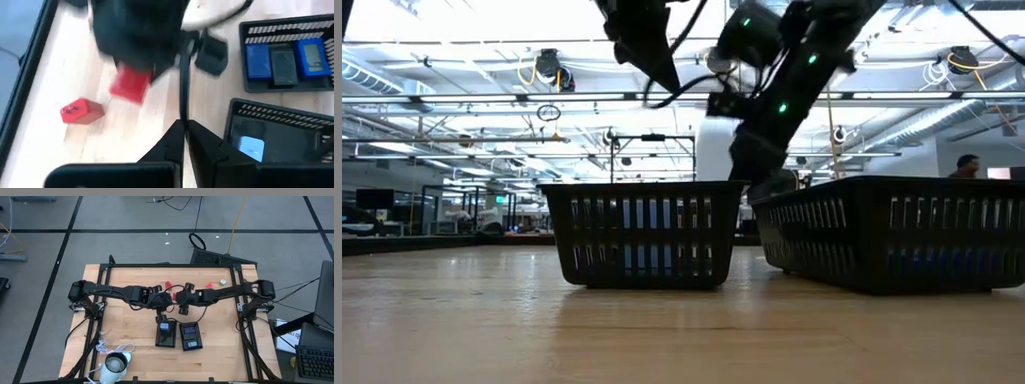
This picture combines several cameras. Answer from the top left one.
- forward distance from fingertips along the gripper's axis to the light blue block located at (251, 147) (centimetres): 8.4
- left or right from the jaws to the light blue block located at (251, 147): right
